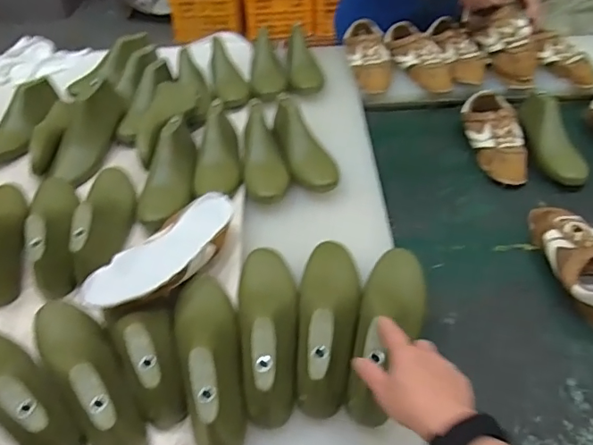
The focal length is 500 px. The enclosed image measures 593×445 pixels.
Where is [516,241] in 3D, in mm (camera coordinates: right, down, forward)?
(357, 31, 827)

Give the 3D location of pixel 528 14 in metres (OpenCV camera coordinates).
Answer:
(0.524, -0.471, 1.135)

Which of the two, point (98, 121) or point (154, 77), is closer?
point (98, 121)

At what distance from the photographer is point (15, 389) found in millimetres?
531

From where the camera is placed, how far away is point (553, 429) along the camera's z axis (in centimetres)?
61.1

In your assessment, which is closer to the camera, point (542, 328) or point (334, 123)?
point (542, 328)

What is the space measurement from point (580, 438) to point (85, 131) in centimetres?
89.7

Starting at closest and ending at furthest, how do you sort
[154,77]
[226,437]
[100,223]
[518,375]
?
[226,437]
[518,375]
[100,223]
[154,77]

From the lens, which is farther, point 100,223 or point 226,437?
point 100,223

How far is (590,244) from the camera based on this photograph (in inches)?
29.10

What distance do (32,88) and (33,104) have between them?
0.132ft

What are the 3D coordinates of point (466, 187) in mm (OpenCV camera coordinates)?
(311, -65, 927)

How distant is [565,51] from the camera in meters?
1.12

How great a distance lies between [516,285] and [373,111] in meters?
0.49

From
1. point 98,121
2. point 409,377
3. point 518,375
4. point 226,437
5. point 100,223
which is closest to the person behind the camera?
point 409,377

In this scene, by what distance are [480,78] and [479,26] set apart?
146mm

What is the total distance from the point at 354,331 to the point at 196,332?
19.4 centimetres

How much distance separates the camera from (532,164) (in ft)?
3.10

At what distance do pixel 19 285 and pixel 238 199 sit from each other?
0.36 metres

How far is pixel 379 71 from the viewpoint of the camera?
1125 millimetres

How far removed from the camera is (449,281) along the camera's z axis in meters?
0.77

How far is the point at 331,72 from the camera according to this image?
115.9 centimetres

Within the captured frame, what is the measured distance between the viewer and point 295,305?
25.87 inches
